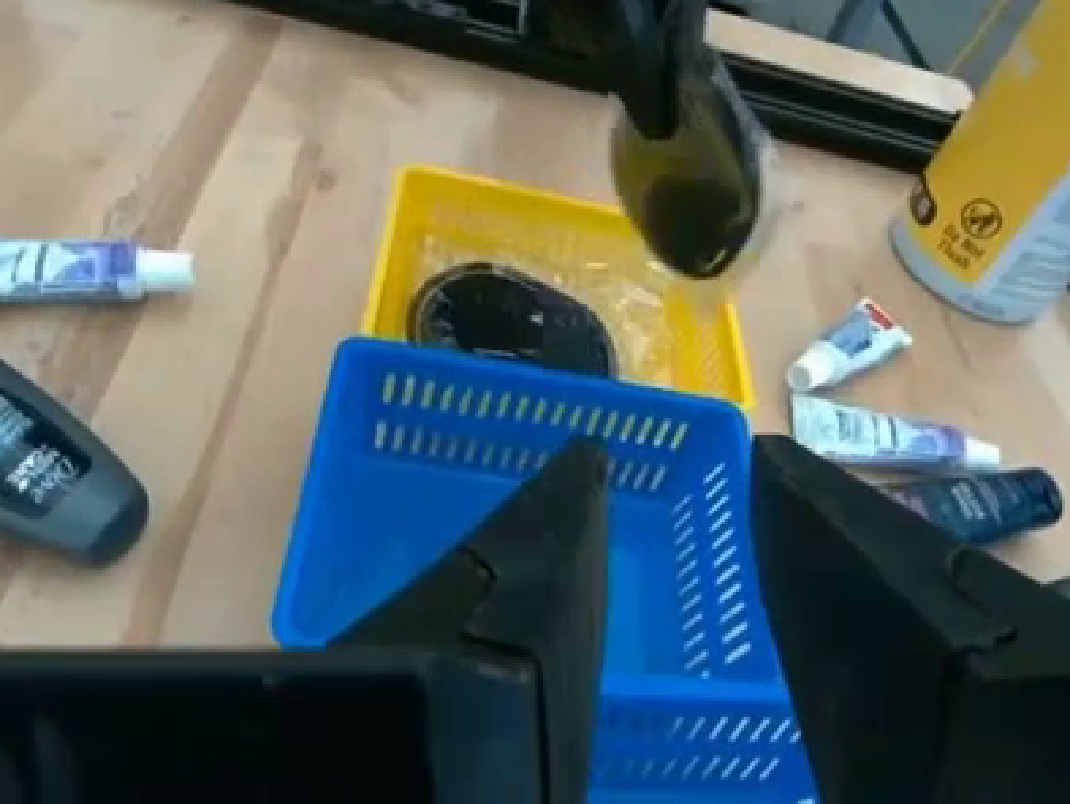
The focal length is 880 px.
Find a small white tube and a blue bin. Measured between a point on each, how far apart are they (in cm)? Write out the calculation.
Small white tube: at (854, 435), depth ≈ 41.5 cm
Blue bin: at (444, 425), depth ≈ 33.0 cm
Offset across the image ≈ 18.0 cm
Depth offset = 41.5 − 33.0 = 8.5 cm
Straight-line distance = √(offset across the image² + depth offset²) = √(18.0² + 8.5²) = 19.9 cm
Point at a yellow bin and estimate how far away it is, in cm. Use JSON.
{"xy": [463, 218], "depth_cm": 39.8}
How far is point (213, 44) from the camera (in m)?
0.505
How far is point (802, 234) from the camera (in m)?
0.544
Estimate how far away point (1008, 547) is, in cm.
40.9
